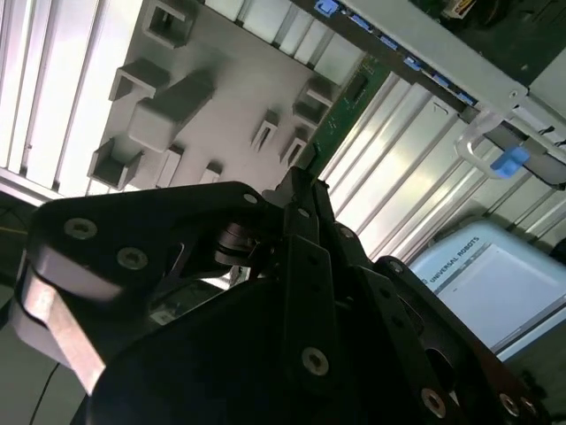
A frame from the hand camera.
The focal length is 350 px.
**Check whether the distance from the camera to point x=462, y=187 exceeds 70 cm. (yes/no)**
no

**Determine whether point x=185, y=59 is positioned at a distance of less than 45 cm from the camera. (yes/no)**
yes

**For this image, is point x=531, y=86 less than 10 cm away from the camera? (yes/no)**
no

**Please report the distance between the lens and point x=133, y=221. (in centimetres) Tell me briefly.**
Estimated at 8.4 cm.

